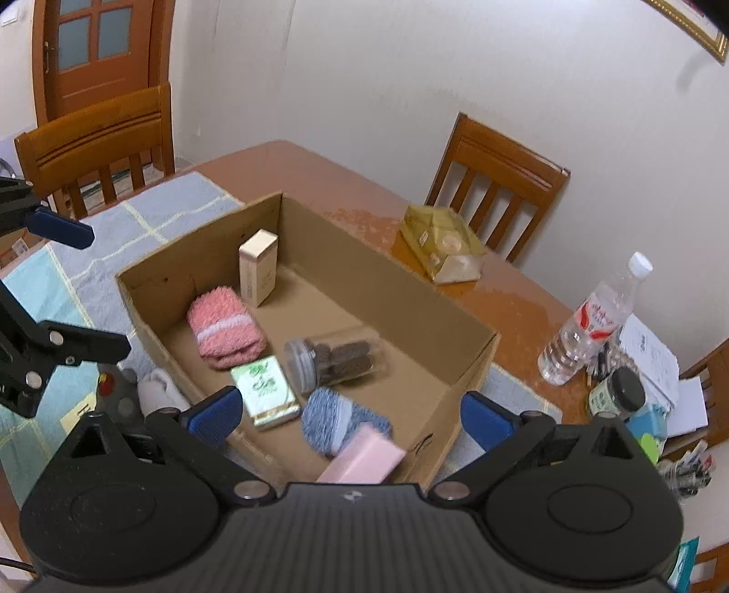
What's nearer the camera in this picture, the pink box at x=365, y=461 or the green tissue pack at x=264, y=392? The pink box
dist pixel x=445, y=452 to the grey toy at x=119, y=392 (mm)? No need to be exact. Approximately 256 mm
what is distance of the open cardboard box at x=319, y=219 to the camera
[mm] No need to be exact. Approximately 360 mm
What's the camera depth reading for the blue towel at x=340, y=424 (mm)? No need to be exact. Approximately 282 mm
